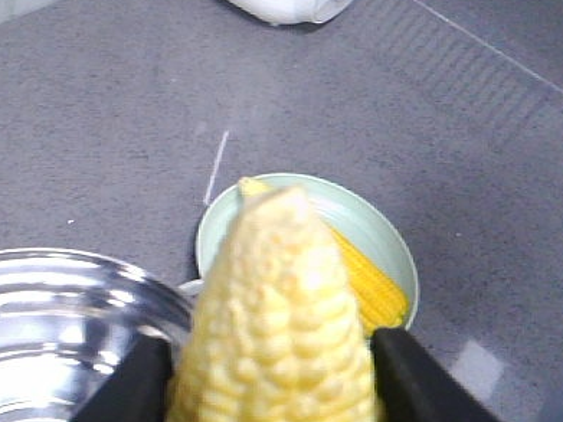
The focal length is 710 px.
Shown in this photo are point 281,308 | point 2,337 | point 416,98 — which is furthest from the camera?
point 416,98

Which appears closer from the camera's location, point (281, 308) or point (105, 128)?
point (281, 308)

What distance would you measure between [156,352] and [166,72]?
659 millimetres

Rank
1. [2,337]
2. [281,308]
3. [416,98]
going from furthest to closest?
1. [416,98]
2. [2,337]
3. [281,308]

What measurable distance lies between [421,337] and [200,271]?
0.653 feet

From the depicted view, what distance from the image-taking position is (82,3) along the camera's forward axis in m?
0.77

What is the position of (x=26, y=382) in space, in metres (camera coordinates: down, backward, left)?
(0.105, -0.434, 0.155)

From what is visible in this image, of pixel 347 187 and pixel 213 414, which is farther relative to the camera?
pixel 347 187

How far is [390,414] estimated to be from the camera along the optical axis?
0.10 m

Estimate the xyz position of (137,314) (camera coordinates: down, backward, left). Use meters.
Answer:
(0.061, -0.419, 0.085)

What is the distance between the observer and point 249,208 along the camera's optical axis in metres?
0.10

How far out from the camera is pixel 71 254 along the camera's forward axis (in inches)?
16.24

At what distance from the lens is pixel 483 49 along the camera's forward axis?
944 mm

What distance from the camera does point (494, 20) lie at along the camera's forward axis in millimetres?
1000

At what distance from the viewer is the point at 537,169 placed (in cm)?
81.3

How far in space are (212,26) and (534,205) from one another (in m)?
0.41

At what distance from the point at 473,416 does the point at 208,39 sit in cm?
74.7

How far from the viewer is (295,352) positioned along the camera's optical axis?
94 millimetres

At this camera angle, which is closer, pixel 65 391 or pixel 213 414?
pixel 213 414

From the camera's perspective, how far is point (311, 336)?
94 millimetres

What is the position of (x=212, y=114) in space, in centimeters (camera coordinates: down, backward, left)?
(-9.8, -72.0, 7.0)

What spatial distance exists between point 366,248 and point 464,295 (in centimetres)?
10.3

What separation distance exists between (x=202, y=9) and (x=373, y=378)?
77.6cm
